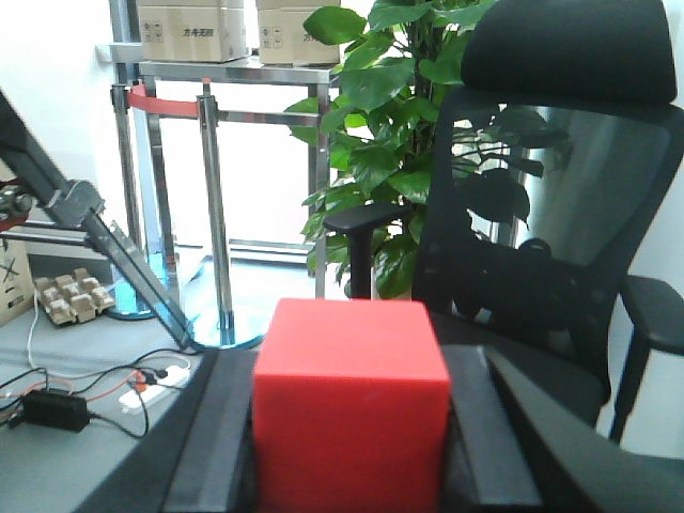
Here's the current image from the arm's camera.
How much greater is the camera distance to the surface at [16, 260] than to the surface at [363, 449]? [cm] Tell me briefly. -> Depth difference is 200.3 cm.
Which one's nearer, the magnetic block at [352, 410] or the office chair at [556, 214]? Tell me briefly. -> Should be the magnetic block.
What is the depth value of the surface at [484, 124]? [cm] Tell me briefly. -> Maybe 120.4 cm.
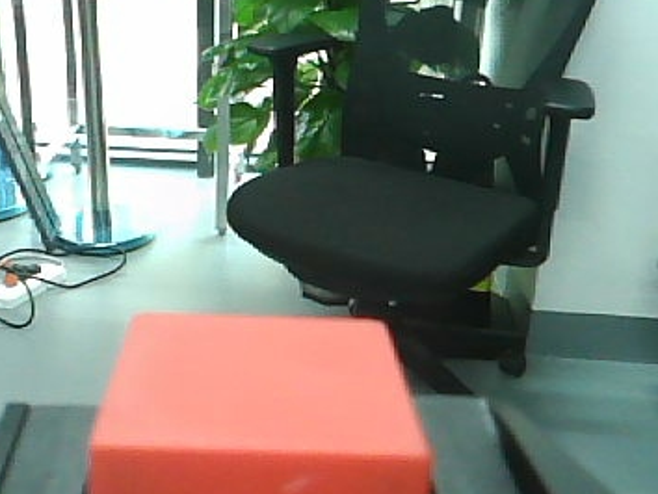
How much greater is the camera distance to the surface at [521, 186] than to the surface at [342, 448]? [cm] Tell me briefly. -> Depth difference is 180.3 cm.
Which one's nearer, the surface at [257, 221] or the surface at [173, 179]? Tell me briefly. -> Should be the surface at [257, 221].
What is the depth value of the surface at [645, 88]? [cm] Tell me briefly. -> Maybe 186.6 cm.
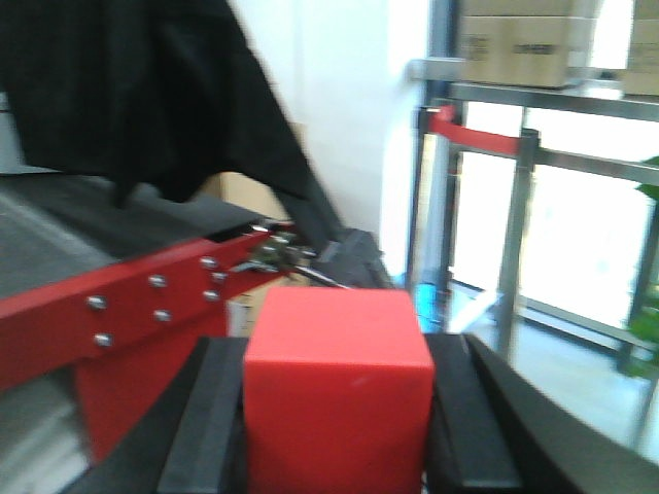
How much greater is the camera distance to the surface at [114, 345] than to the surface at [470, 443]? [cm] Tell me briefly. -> Depth difference is 61.0 cm.
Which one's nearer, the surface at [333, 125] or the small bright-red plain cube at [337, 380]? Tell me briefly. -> Should be the small bright-red plain cube at [337, 380].
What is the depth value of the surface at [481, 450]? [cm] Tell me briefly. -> Maybe 7.6 cm.
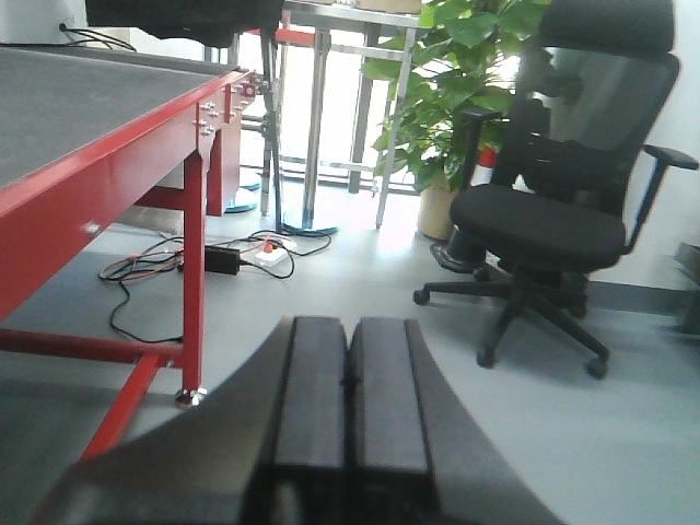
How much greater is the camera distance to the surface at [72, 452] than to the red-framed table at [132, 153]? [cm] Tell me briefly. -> Depth difference is 49.5 cm.
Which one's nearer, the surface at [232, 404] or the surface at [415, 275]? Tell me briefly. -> Should be the surface at [232, 404].
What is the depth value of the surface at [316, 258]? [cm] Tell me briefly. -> Maybe 222.9 cm.
